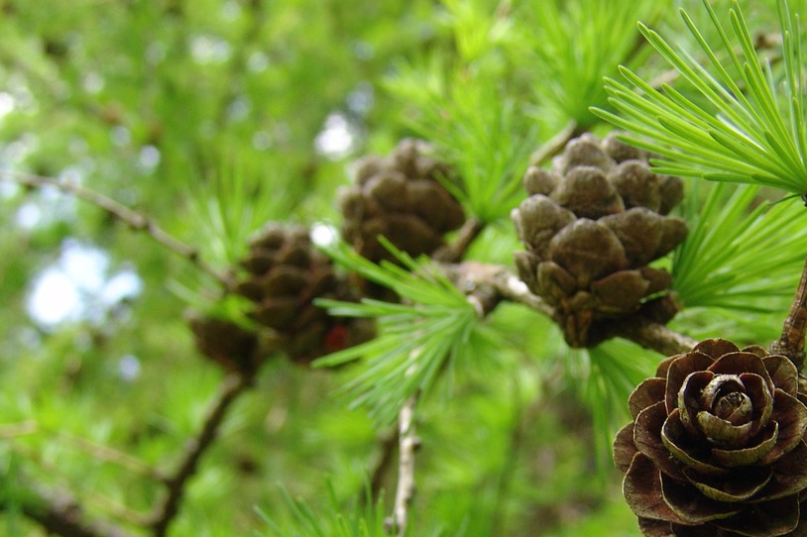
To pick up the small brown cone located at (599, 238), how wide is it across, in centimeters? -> 2.2
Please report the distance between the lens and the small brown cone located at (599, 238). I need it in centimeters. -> 12.4
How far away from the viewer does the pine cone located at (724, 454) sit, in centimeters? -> 10.4
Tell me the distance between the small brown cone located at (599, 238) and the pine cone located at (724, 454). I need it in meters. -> 0.035
